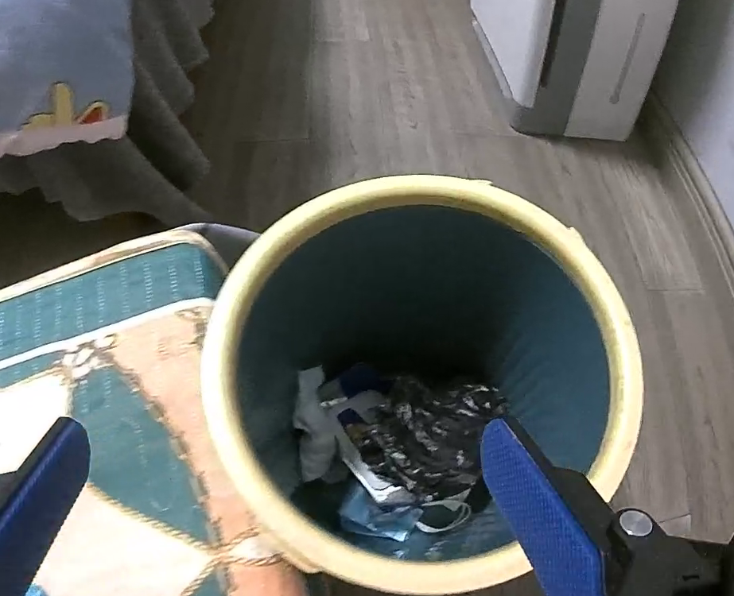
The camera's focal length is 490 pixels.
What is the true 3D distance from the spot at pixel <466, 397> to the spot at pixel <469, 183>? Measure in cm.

20.6

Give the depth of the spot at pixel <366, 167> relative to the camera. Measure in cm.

70.9

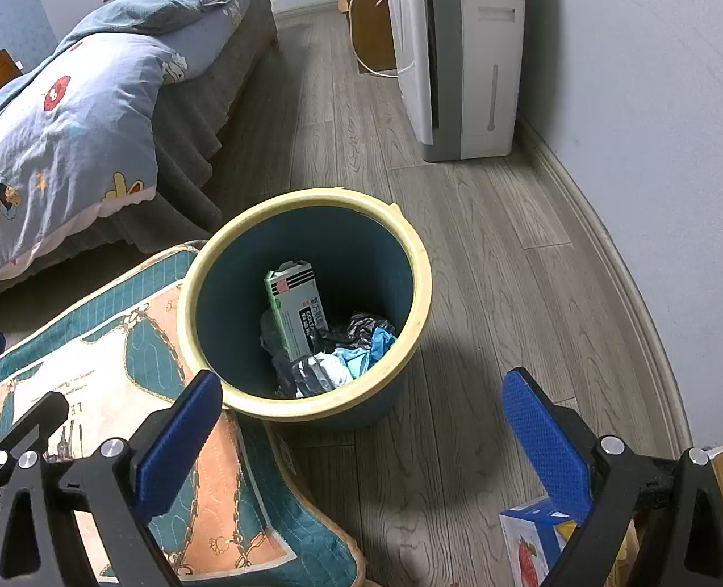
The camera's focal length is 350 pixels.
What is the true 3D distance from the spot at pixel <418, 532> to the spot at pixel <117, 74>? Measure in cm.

79.6

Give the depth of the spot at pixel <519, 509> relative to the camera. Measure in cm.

36.6

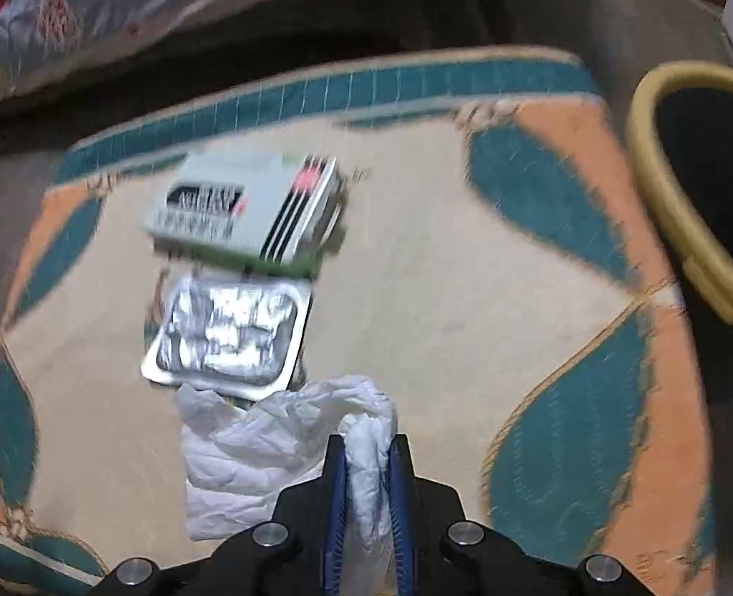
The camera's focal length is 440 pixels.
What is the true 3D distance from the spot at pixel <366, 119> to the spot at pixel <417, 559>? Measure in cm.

29.6

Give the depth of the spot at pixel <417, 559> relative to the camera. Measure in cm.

6.8

